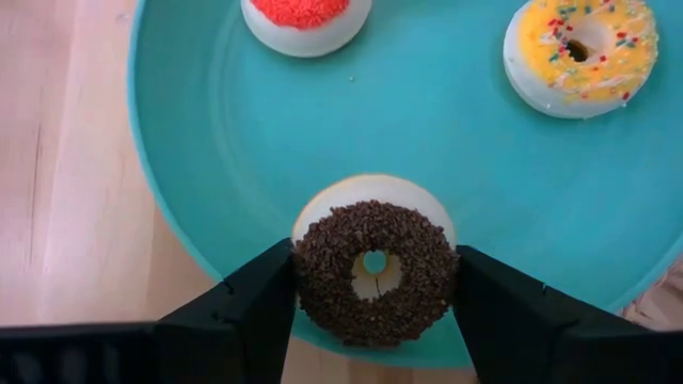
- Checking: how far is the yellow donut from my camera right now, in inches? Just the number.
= 4.9
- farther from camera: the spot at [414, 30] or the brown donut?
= spot at [414, 30]
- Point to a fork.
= not visible
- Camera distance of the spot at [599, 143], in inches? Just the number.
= 5.0
